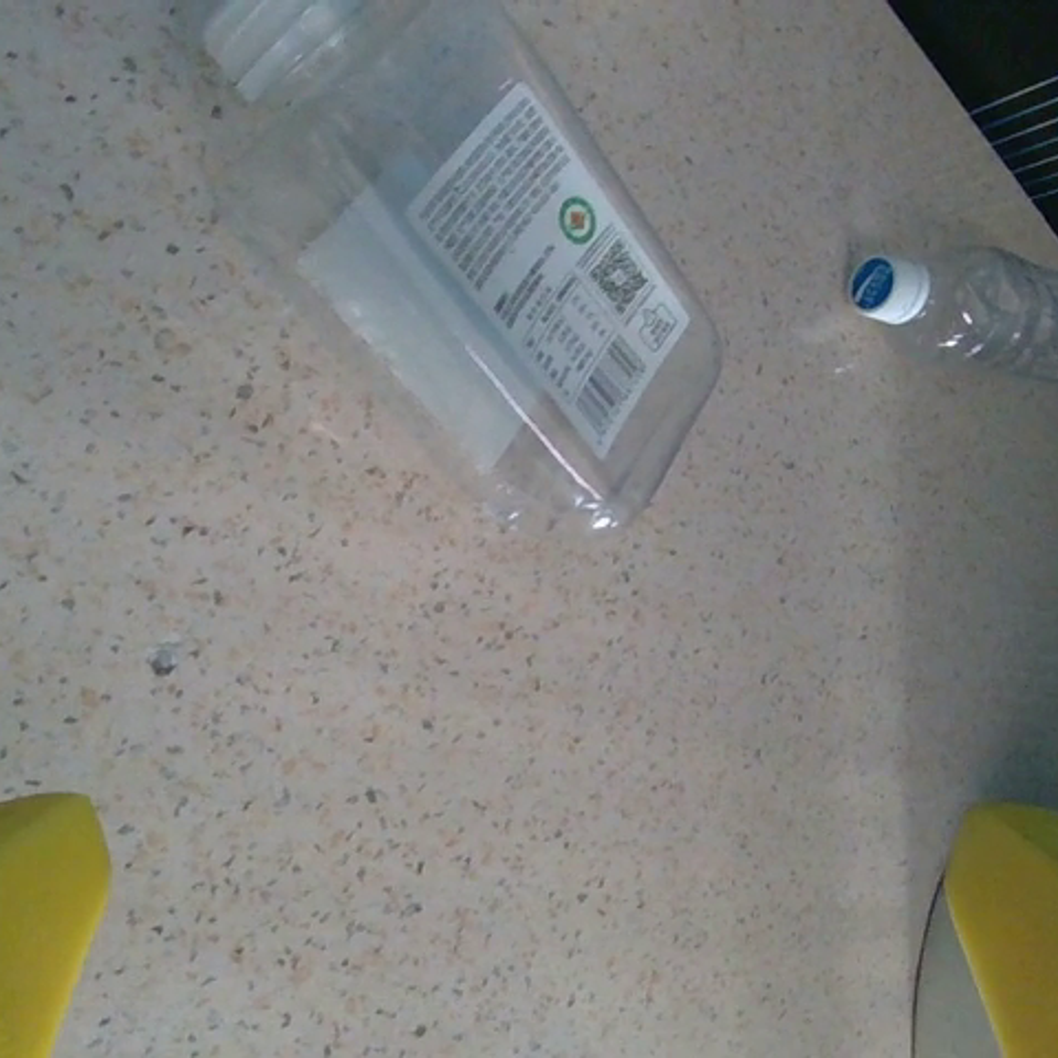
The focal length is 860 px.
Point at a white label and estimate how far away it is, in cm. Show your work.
Position in the image: (510, 214)
Endpoints: (461, 146), (651, 379)
Span in pixels = √((651 − 461)² + (379 − 146)²) = 301 px
True span ≈ 8.2 cm
Distance from the camera = focal length × true span ÷ span in pixels = 860 × 8.2 ÷ 301 = 23.4 cm
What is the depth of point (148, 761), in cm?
20.7
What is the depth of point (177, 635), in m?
0.212
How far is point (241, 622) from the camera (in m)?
0.223
